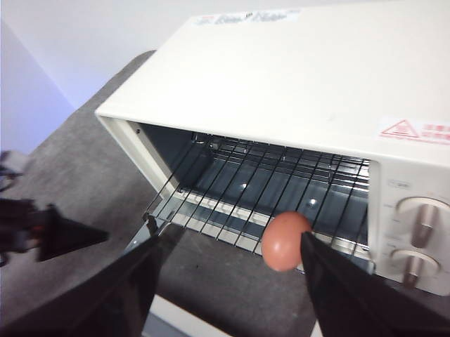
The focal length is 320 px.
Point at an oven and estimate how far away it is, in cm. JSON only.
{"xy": [316, 84], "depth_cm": 26.6}
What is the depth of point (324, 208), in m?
0.400
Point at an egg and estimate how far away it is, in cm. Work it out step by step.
Pixel: (285, 241)
Endpoints: (276, 270), (292, 211)
Size in the image = √((292 − 276)² + (270 − 211)²) = 61 px
True size ≈ 5.8 cm
Distance from the camera = focal length × true size / size in the image = 320 × 5.8 / 61 = 30.4 cm
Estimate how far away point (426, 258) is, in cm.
25.5
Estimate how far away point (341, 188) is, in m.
0.411
